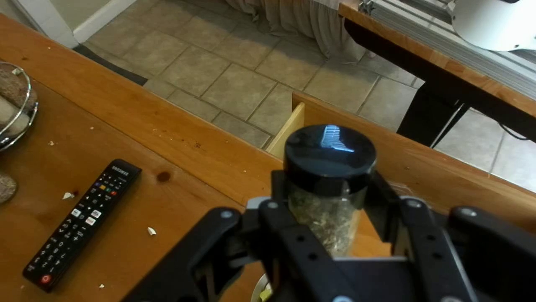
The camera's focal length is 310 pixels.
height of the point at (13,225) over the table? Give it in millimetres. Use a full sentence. Relative to the table, the height of the point at (13,225) is 0 mm.
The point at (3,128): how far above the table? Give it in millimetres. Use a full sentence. Relative to the table, the height of the point at (3,128) is 41 mm.
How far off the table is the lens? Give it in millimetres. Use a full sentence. The lens's height over the table is 367 mm.
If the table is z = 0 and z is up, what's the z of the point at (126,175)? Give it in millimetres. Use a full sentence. Measured up from the table, the point at (126,175) is at 21 mm.
